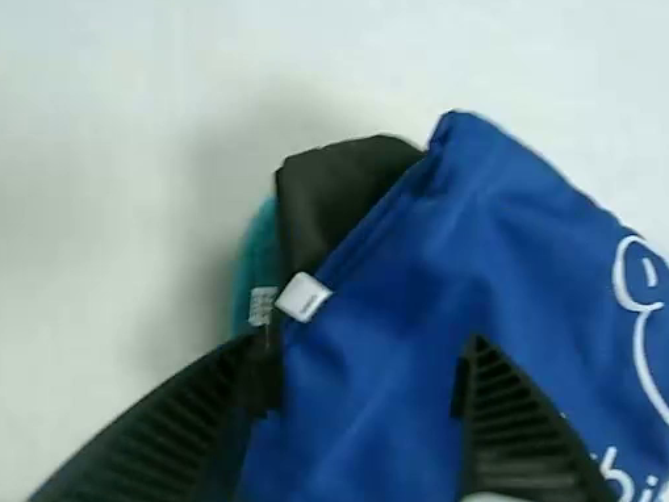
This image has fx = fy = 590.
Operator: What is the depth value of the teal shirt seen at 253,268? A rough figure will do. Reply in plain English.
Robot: It's about 253 mm away.
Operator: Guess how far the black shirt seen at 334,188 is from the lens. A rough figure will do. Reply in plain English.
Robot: The black shirt seen at 334,188 sits about 201 mm away.
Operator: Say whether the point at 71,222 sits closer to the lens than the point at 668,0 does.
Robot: Yes.
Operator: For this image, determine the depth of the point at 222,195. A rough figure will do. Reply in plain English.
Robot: Roughly 273 mm.
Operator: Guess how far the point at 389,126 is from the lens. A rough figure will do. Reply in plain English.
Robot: Maybe 287 mm.
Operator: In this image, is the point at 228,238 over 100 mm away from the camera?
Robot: Yes.
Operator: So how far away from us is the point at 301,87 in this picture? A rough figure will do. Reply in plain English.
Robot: Depth: 281 mm.
